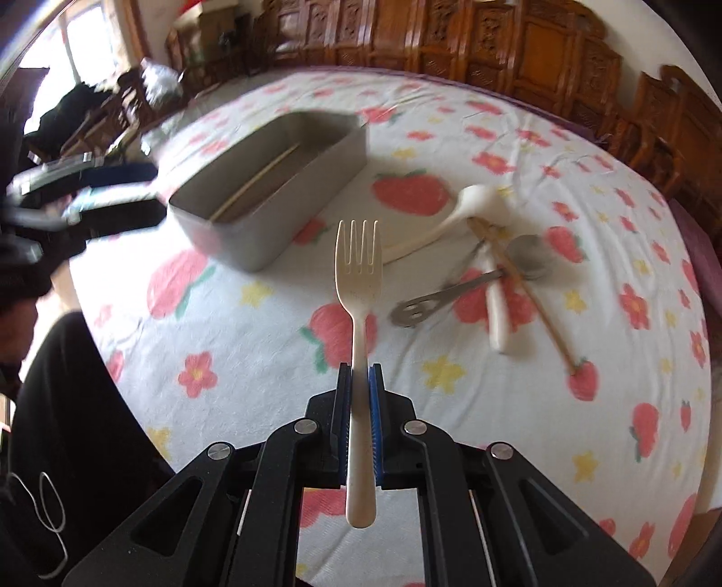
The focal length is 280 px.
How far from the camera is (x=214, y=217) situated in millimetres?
258

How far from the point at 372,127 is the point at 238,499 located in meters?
0.436

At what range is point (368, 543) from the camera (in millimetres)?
117

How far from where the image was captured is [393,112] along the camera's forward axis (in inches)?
15.09

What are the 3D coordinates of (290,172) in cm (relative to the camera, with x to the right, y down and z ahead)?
(-8.0, -15.4, 29.2)

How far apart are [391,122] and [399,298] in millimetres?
319

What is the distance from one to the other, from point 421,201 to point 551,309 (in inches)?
6.16

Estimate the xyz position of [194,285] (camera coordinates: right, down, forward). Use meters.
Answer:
(-0.148, -0.017, 0.218)

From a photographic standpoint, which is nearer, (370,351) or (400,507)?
(400,507)

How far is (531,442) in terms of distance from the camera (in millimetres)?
139

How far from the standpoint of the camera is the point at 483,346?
17.7 cm

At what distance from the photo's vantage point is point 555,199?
0.259 metres

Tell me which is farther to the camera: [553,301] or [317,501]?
[553,301]

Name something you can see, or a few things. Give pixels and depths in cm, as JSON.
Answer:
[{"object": "perforated steel utensil", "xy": [433, 303], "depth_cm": 19.6}]

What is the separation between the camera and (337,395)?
0.322 feet

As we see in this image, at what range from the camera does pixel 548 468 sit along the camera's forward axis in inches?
5.02

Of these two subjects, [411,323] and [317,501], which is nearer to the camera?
[317,501]
